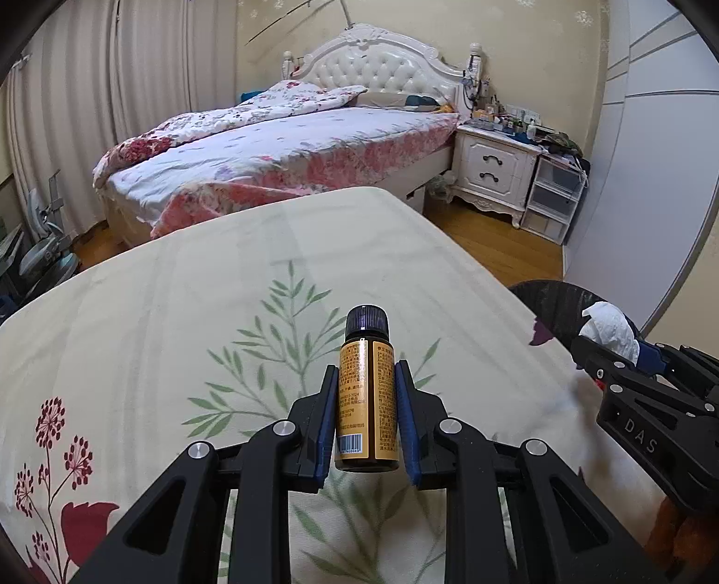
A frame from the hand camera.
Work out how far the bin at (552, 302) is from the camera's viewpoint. 34.8 centimetres
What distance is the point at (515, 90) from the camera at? 140.8 centimetres
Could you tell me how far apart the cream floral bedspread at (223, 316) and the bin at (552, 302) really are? 41.5 centimetres
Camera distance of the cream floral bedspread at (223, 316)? 20.9 centimetres
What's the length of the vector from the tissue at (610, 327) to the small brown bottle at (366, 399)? 14.9 centimetres
